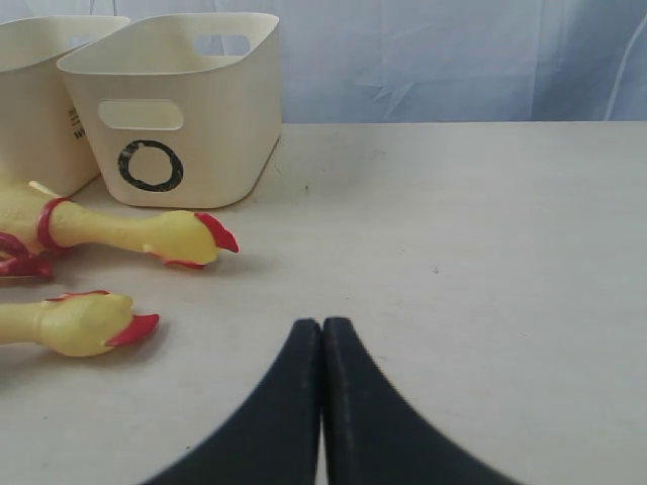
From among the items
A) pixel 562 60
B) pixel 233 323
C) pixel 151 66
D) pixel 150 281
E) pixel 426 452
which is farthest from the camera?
pixel 562 60

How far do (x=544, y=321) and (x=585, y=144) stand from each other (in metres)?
0.323

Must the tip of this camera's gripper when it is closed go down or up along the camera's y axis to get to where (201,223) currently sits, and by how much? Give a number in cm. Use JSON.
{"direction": "up", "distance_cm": 3.0}

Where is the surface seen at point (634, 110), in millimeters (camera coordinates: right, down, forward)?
(468, -167, 756)

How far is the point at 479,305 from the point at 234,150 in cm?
26.3

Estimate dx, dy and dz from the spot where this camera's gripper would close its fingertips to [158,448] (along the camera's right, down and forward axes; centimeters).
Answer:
(-9.5, 10.0, 17.2)

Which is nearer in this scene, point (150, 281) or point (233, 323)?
point (233, 323)

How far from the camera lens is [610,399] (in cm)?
30.6

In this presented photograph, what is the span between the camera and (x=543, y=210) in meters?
0.481

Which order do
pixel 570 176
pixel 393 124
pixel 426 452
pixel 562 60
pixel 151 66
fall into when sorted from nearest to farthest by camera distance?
pixel 426 452
pixel 570 176
pixel 151 66
pixel 393 124
pixel 562 60

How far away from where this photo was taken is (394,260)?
0.428 metres

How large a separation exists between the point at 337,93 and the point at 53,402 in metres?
0.613

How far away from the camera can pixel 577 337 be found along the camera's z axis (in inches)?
13.70

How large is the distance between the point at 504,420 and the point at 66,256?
38.5 centimetres

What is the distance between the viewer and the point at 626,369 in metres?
0.324

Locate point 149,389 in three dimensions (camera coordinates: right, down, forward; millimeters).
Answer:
(-113, 109, 327)

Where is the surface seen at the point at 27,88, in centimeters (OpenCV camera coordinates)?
(-27.1, -12.3, 46.3)

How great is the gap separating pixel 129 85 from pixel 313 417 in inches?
15.70

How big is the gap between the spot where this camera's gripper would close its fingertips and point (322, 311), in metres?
0.262

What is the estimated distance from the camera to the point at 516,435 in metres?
0.289

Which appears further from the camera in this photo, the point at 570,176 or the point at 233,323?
the point at 570,176

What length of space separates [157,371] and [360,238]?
0.675 ft

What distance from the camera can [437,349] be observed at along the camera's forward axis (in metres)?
0.345

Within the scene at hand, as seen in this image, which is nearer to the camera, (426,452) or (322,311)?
(426,452)

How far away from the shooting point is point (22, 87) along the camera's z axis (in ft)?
1.501

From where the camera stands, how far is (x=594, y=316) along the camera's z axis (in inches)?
14.31

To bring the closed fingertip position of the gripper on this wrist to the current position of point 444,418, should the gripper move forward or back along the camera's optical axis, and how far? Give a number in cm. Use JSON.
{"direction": "forward", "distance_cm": 18.0}
